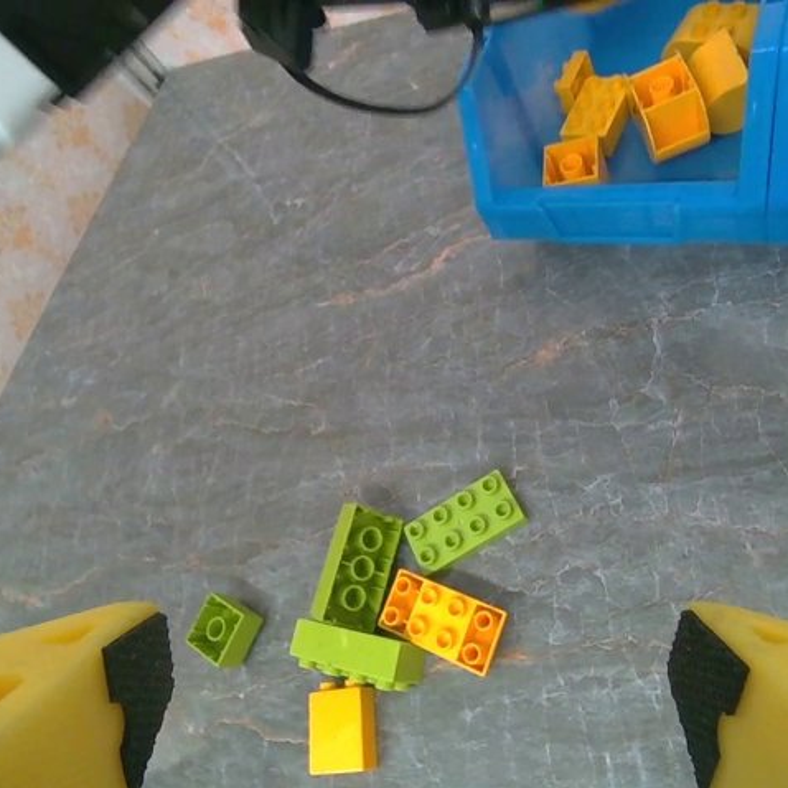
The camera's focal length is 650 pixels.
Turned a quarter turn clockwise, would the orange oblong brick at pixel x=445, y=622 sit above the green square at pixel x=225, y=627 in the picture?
no
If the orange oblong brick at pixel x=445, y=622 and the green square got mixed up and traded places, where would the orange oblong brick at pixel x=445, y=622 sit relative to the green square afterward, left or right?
left
